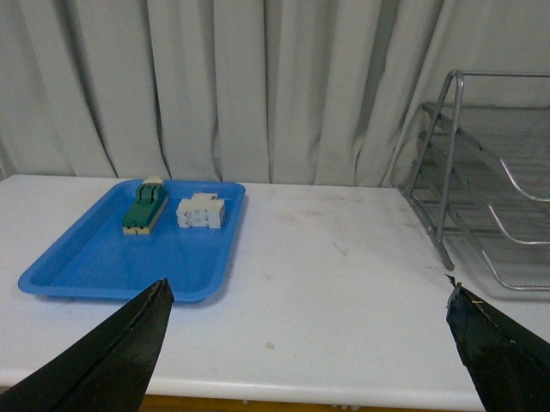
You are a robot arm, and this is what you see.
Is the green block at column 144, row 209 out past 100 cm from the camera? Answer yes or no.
No.
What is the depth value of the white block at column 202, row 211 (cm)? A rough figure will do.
Roughly 59 cm.
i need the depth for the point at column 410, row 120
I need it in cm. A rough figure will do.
Roughly 65 cm.
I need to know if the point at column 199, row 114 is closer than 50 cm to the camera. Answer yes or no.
No.
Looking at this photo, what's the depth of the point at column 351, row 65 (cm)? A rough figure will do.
Roughly 59 cm.
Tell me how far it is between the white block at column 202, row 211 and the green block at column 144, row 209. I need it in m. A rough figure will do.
Roughly 0.11 m.
